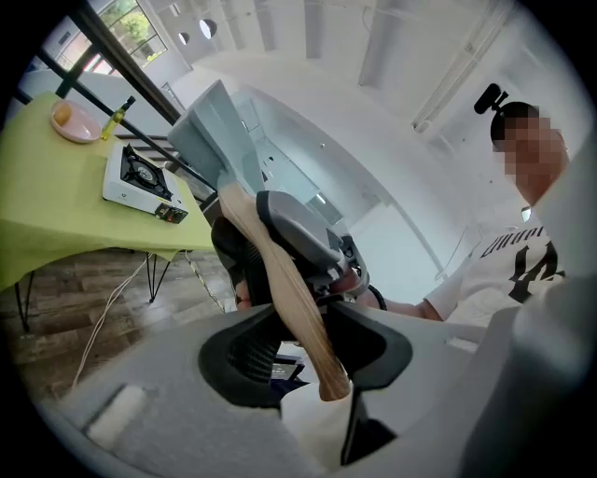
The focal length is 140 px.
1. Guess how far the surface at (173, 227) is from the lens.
It's roughly 0.46 m from the lens.
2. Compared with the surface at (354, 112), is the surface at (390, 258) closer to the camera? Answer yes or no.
Yes
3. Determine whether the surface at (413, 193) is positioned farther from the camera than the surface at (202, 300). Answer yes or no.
Yes
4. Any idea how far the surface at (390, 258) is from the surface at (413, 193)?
Close to 0.80 m.
